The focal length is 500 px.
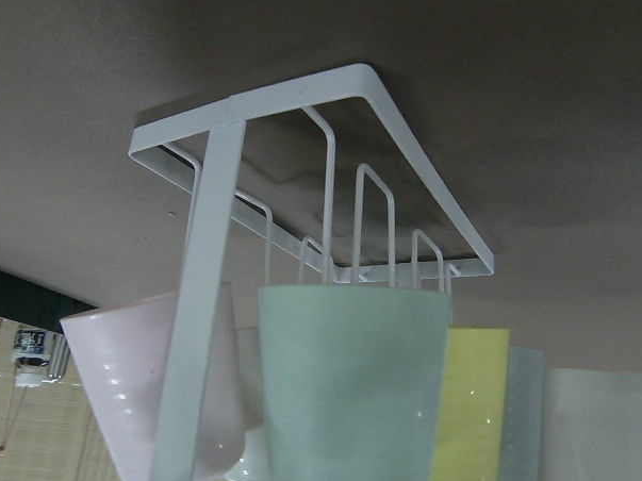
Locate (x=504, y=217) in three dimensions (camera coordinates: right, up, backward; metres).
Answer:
(0.111, 0.014, -0.298)

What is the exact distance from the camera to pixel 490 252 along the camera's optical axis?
1.141 feet

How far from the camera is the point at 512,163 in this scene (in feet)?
0.794

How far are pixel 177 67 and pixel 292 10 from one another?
5.9cm

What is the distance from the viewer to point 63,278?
1.807ft

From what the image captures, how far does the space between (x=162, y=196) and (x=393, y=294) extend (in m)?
0.205

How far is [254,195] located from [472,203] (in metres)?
0.130

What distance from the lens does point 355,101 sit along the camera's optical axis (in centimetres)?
20.9

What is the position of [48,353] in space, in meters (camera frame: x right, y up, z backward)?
(-0.400, -0.167, -0.726)

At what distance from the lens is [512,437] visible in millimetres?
263

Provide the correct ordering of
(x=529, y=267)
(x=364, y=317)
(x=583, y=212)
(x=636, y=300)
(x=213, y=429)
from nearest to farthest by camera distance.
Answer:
1. (x=364, y=317)
2. (x=213, y=429)
3. (x=583, y=212)
4. (x=529, y=267)
5. (x=636, y=300)

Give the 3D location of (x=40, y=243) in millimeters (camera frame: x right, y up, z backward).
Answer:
(-246, -2, -437)

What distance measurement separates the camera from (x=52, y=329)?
622mm

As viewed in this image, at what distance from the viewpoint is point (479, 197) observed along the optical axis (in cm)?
27.7

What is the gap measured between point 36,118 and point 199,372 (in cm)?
16.3

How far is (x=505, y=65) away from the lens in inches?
7.11

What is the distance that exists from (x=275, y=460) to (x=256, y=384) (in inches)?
2.97

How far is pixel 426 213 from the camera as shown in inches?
12.03

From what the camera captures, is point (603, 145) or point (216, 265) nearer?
point (216, 265)

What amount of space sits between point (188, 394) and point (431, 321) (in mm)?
89

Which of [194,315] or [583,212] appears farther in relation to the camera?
[583,212]

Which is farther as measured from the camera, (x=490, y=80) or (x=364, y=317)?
(x=490, y=80)

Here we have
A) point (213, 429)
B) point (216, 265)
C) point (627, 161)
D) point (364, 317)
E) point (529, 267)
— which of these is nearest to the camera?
point (364, 317)
